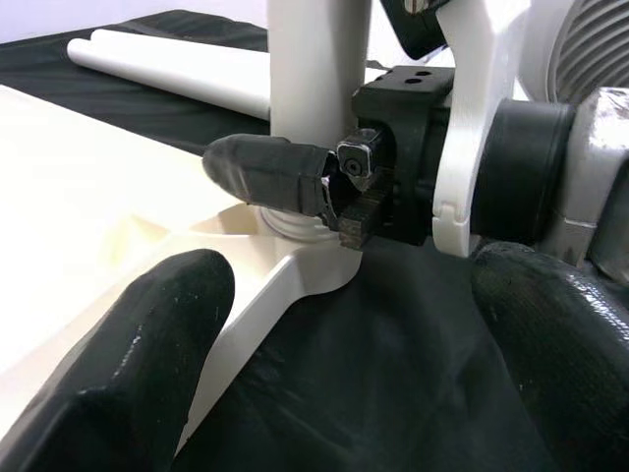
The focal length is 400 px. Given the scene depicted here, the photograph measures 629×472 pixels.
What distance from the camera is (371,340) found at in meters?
0.169

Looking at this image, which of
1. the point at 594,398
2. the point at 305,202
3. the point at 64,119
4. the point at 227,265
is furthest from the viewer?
the point at 64,119

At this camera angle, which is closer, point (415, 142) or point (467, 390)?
point (415, 142)

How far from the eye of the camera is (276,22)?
0.455 feet

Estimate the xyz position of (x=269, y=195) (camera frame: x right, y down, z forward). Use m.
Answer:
(-0.017, -0.014, 0.137)

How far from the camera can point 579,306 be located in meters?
0.066

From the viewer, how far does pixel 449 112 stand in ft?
0.373

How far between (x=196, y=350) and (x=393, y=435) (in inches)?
3.76

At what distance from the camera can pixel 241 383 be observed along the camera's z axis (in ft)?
0.508

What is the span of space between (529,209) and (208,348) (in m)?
0.089

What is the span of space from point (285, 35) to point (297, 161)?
47 mm

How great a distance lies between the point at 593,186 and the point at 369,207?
0.057 metres

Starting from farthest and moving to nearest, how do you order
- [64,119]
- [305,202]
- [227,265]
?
[64,119] → [305,202] → [227,265]

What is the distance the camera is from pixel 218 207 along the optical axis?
20.5 centimetres

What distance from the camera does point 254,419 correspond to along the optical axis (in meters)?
0.145

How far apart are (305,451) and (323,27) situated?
0.145 m

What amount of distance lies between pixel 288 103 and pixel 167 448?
0.119 m

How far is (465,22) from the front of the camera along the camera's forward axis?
0.313 ft

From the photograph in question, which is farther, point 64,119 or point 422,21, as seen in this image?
point 64,119

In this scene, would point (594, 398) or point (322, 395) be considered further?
point (322, 395)

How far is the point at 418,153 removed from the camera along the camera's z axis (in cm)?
11.6

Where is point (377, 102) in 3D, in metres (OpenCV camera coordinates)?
(0.018, -0.040, 0.121)

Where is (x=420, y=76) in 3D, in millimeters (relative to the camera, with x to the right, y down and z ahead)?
(32, -50, 126)
